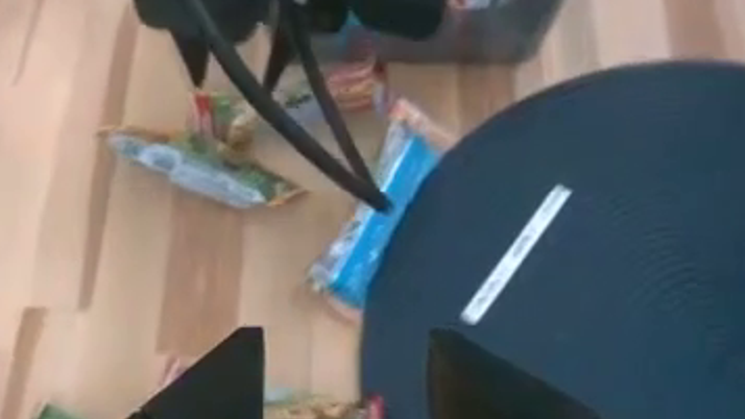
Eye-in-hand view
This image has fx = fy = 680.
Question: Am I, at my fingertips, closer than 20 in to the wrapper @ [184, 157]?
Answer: yep

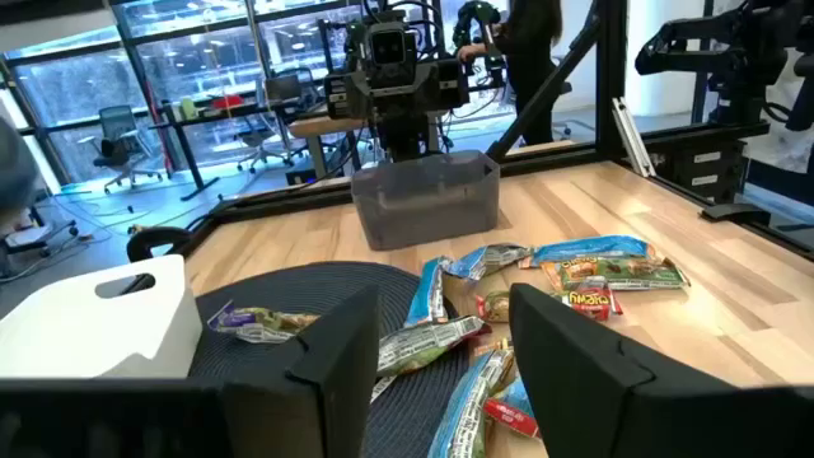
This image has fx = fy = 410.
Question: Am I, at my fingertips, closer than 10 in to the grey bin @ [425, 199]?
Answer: nope

